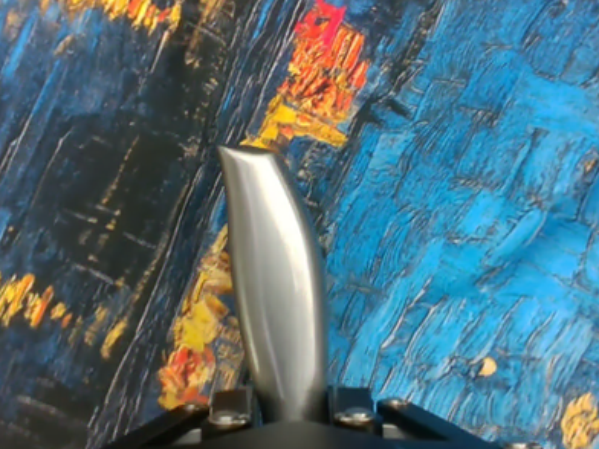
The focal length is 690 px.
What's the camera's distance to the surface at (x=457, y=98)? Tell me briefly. Its depth is about 29.0cm.
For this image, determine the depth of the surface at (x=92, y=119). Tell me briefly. About 29.7cm.
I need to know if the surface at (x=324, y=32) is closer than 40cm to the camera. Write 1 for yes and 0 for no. 1
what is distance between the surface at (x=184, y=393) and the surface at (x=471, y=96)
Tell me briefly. They're about 17.9cm apart.
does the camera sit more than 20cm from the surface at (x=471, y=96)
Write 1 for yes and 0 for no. 1
